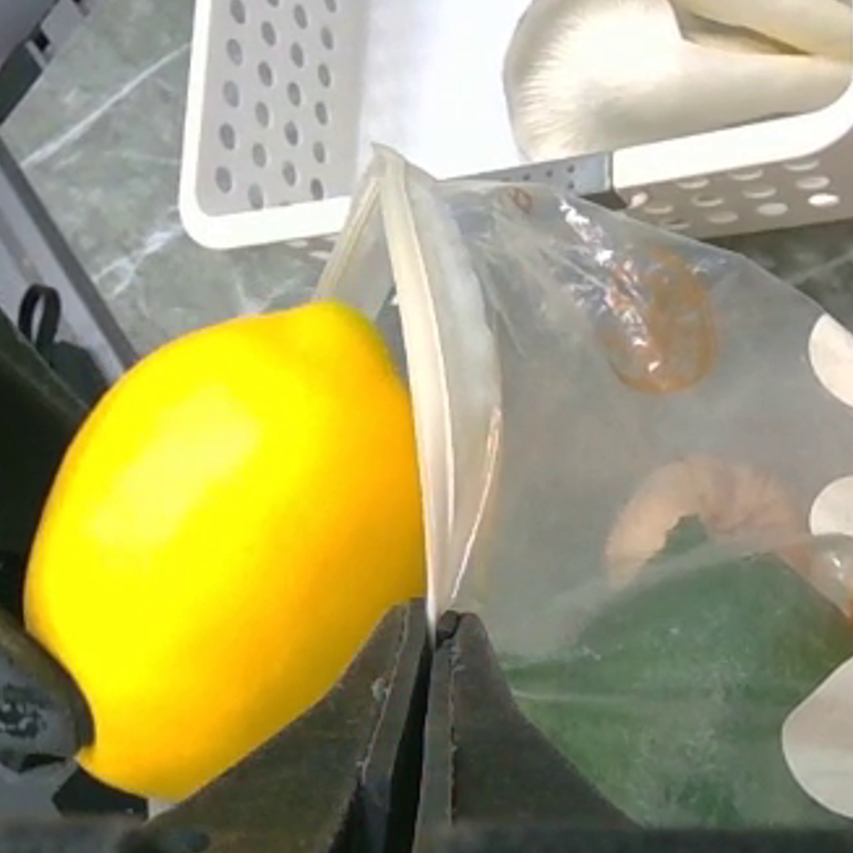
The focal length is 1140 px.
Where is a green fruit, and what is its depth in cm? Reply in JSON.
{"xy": [695, 653], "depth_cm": 15.7}
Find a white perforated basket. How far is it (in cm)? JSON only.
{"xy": [290, 56], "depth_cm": 38.9}
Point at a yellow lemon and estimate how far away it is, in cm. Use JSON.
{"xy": [225, 543], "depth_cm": 16.8}
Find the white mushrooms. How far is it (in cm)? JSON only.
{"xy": [669, 3], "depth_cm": 31.0}
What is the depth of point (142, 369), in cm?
18.3
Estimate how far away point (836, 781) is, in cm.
15.8
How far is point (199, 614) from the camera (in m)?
0.169
